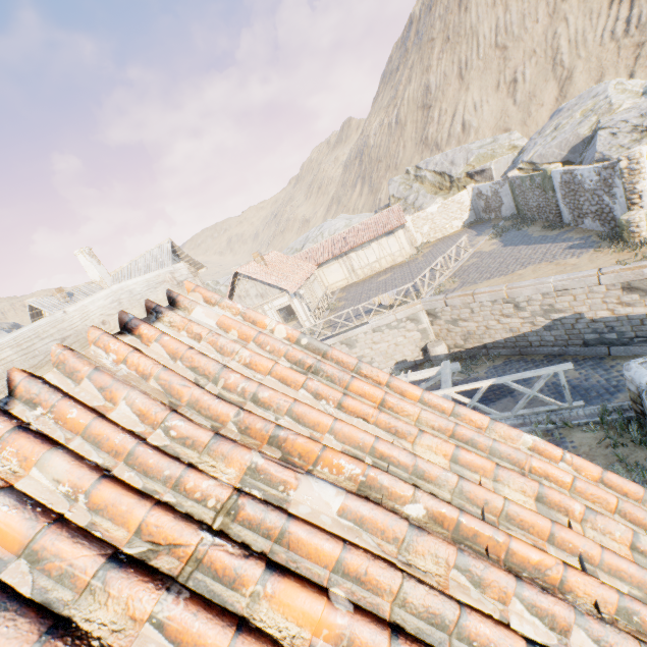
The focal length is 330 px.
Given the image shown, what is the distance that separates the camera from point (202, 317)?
2.09 m

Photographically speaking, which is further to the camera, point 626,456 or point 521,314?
point 521,314

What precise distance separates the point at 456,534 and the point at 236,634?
94 cm

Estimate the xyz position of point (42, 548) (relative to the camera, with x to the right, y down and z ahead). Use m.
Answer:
(-0.81, 0.65, 0.94)

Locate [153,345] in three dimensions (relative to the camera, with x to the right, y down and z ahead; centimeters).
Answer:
(-92, 12, 177)

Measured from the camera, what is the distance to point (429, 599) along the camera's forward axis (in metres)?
1.09

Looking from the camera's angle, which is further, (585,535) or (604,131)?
(604,131)

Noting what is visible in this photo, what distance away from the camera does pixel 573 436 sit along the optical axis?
258 inches

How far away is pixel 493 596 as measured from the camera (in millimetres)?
1196

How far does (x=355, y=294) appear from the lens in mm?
25883

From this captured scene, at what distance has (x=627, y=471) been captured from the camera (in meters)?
5.53

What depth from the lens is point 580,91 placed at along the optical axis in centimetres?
3664

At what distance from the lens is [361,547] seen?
1196mm

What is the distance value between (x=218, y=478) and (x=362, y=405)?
815 millimetres

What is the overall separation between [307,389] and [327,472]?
18.5 inches

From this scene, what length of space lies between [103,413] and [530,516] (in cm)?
196

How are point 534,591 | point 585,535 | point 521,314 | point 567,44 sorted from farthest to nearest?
point 567,44
point 521,314
point 585,535
point 534,591

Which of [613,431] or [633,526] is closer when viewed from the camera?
[633,526]

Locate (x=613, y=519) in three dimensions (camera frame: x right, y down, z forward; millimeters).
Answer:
(1426, 961, 1601)

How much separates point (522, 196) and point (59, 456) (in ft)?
89.0

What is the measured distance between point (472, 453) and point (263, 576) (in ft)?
3.89

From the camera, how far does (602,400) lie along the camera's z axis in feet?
35.7

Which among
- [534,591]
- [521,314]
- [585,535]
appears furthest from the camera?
[521,314]
